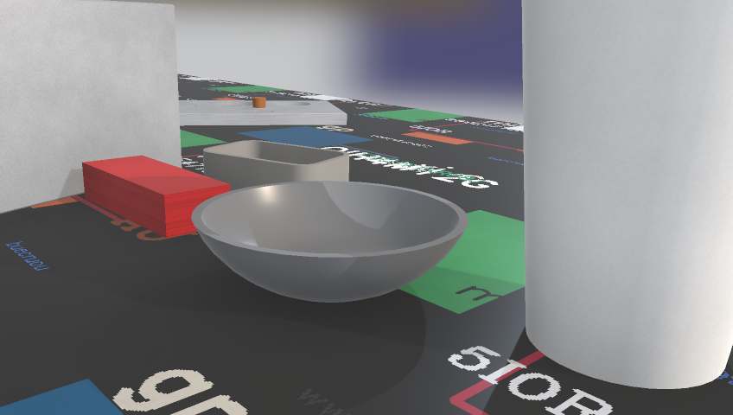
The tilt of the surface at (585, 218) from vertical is 6 deg.
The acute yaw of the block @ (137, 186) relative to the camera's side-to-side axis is 46 deg.
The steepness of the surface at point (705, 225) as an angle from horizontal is 84 deg.
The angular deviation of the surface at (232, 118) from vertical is 1 deg.
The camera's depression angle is 15 deg.
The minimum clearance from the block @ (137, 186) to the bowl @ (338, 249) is 2.9 centimetres.
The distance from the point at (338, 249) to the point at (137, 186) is 9.1 centimetres.
